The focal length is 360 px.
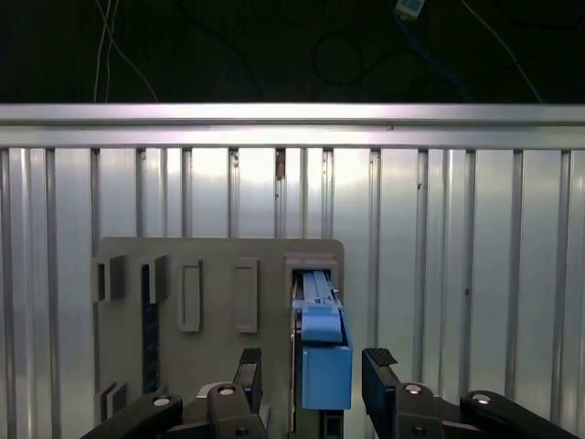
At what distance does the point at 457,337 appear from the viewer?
308 mm

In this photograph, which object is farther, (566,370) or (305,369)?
(566,370)

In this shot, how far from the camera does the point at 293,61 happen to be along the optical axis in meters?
1.131

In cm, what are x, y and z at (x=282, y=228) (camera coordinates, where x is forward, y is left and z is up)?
(31.1, 0.6, -0.4)

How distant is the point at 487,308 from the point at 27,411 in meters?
0.412

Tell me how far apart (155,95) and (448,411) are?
1.235 m

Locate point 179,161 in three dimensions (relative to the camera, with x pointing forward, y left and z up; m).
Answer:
(0.308, 0.094, 0.053)

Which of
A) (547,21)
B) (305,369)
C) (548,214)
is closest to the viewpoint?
(305,369)

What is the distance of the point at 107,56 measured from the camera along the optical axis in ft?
3.765

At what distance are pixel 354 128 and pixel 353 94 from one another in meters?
0.902

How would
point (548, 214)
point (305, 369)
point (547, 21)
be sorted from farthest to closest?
point (547, 21) > point (548, 214) > point (305, 369)

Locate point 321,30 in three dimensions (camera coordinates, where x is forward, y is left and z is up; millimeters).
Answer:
(1123, -97, 600)

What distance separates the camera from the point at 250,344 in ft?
0.992

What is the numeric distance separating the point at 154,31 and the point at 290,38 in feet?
1.420

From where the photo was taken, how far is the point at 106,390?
0.294 meters

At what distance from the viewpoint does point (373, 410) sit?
12.9cm

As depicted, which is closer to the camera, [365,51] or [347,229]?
[347,229]

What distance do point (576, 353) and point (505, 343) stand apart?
0.201 feet

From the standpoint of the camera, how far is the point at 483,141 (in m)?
0.300

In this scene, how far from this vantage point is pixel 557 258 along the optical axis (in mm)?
304

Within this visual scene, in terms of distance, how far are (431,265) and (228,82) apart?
3.319 ft

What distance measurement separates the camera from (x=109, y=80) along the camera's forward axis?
1151 mm

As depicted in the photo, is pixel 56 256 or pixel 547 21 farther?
pixel 547 21
